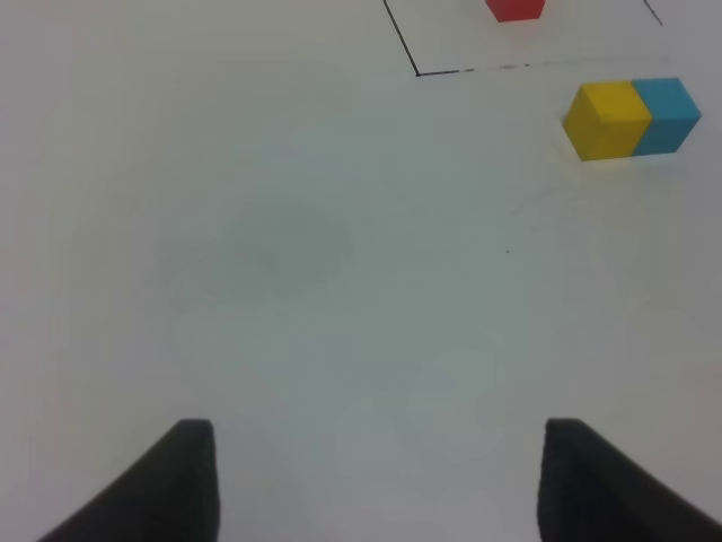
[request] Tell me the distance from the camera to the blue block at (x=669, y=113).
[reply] 0.467 m.
